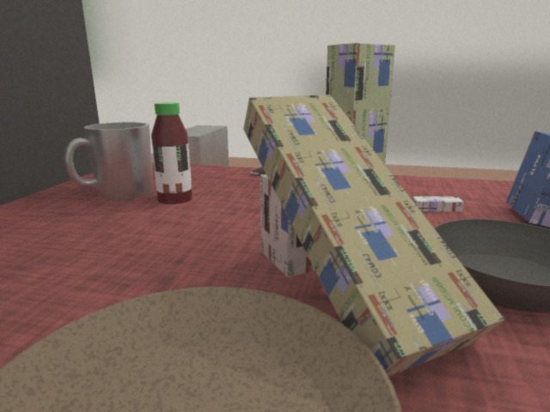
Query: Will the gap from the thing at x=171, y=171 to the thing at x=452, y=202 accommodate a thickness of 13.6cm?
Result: Yes
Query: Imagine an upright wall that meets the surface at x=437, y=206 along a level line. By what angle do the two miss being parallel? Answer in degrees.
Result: 0
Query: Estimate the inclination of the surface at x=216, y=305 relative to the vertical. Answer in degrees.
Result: 53
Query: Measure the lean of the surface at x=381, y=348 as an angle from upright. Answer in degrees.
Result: 0
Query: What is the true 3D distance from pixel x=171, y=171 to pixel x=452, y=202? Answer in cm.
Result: 34.5
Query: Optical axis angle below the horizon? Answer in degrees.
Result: 19
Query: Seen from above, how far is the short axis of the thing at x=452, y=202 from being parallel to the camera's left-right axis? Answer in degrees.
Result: 86
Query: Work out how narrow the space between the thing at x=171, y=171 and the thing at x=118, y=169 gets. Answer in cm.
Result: 2.1
